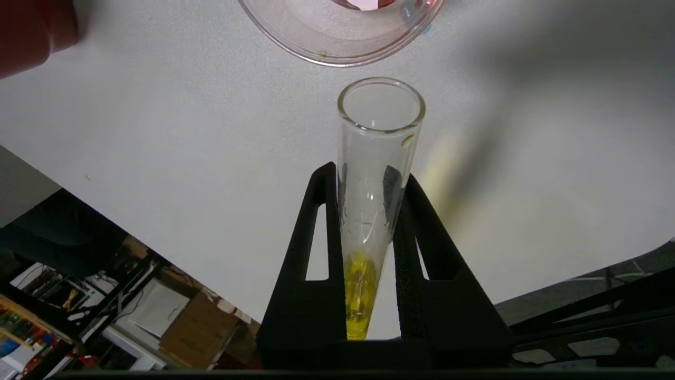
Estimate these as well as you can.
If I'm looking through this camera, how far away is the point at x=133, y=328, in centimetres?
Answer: ~224.6 cm
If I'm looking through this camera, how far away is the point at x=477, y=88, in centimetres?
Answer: ~16.0 cm
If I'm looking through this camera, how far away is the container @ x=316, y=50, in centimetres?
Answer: ~13.8 cm
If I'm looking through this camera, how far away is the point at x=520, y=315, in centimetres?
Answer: ~27.5 cm
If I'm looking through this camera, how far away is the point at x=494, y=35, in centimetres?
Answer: ~14.4 cm
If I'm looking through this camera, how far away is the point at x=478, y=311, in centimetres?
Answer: ~7.3 cm
